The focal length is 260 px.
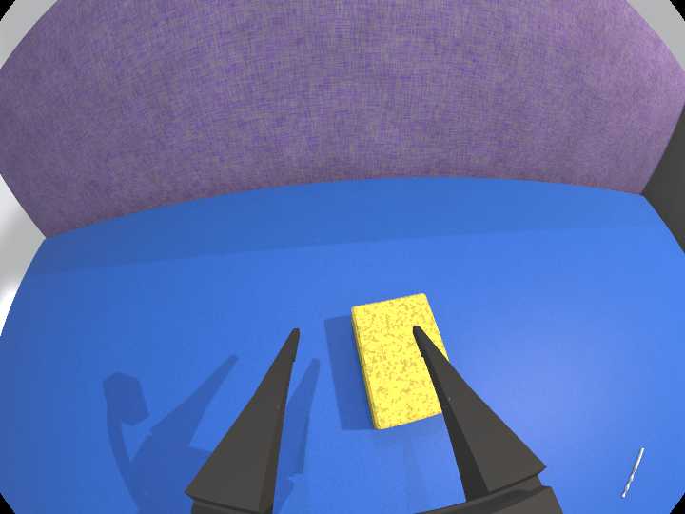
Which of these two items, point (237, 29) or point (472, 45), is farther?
point (472, 45)

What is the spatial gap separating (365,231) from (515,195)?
268 mm

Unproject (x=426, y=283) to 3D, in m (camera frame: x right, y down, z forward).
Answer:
(0.088, 0.027, 0.260)

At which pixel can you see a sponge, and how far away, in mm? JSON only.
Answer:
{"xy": [396, 359], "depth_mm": 181}

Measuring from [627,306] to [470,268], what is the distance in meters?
0.287

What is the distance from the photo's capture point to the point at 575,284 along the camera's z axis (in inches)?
9.55

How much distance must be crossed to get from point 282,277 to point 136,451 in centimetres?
25.4

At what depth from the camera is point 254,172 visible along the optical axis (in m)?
0.367

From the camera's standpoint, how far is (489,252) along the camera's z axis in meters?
0.281

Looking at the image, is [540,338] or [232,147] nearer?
[540,338]

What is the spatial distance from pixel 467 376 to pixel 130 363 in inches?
13.75

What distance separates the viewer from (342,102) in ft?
0.964

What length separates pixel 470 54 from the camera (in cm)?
23.4

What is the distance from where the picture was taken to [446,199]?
0.344m

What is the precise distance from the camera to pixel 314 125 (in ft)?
1.041

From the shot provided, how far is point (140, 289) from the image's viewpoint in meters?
0.265

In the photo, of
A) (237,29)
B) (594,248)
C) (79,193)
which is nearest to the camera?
(237,29)

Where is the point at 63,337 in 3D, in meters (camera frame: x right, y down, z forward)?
(-0.422, 0.121, 0.211)
